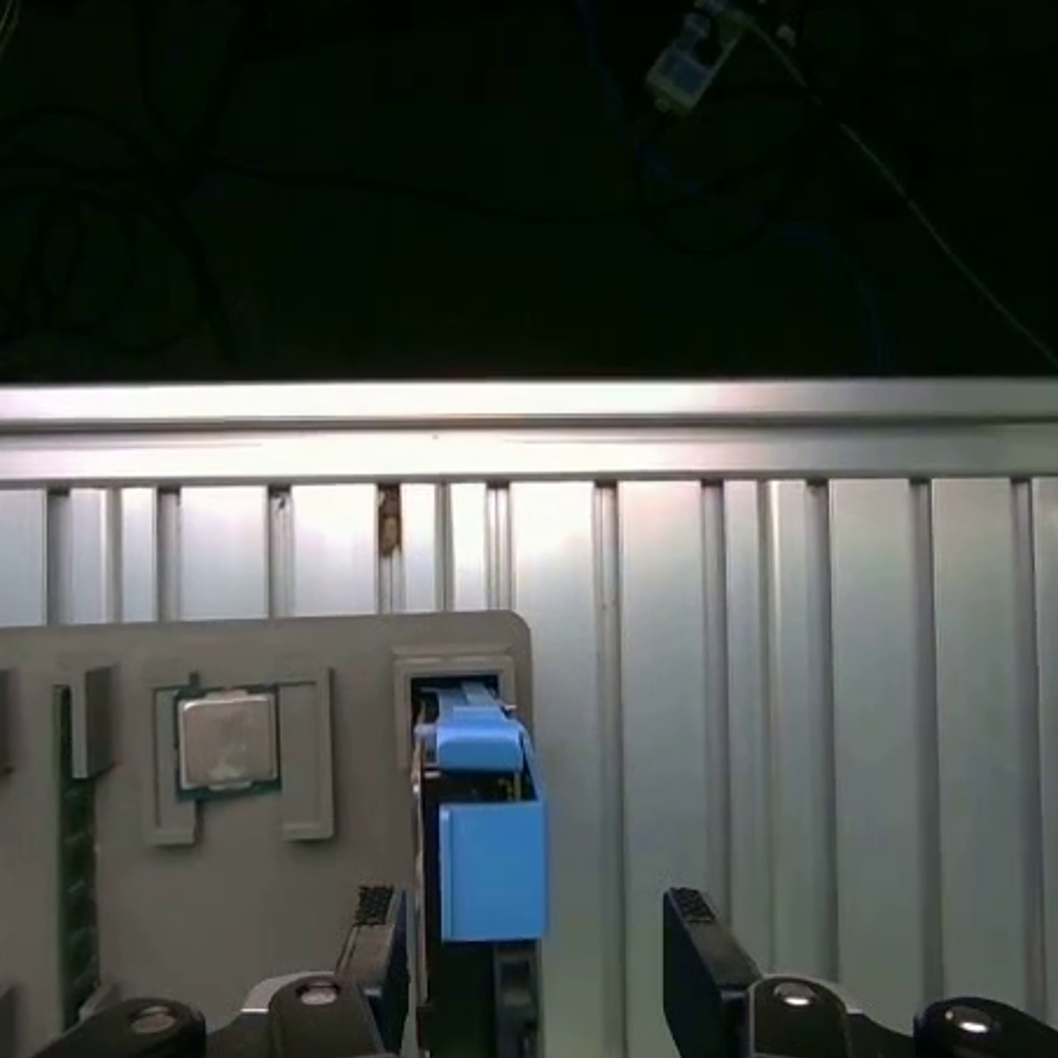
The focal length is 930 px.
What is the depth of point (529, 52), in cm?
118.2
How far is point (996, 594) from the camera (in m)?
0.35
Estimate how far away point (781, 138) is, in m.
1.20
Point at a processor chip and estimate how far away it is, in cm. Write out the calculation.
Location: (230, 727)
Edges: (227, 692), (227, 792)
Size in pixels = 792 - 692 = 100 px
Actual size ≈ 3.4 cm
Distance = focal length × actual size / size in pixels = 930 × 3.4 / 100 = 31.6 cm
